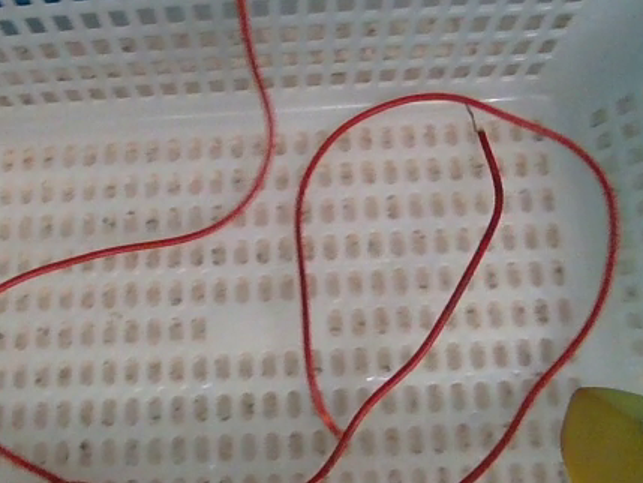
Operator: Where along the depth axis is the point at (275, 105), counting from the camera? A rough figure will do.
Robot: ~10in
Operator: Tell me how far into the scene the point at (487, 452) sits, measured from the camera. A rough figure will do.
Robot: ~10in
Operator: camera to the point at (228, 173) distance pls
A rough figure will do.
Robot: ~10in
